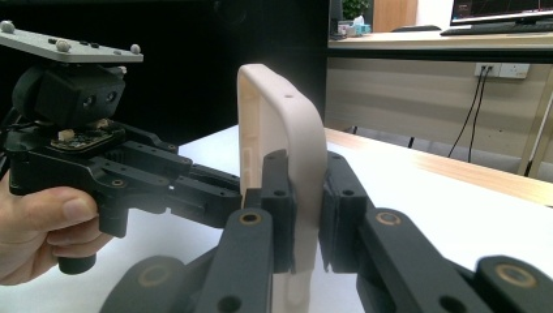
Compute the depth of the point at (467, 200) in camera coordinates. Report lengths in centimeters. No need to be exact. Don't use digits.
Thirty-three centimetres.

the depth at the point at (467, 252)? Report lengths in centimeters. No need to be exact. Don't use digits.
Twenty-six centimetres.

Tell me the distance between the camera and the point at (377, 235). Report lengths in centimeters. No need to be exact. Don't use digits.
Six centimetres.

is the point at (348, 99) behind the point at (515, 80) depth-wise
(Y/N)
Y.

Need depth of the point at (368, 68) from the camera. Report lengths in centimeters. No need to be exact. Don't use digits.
One hundred fifty-four centimetres.

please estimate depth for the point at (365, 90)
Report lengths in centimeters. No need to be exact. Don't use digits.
One hundred sixty centimetres.

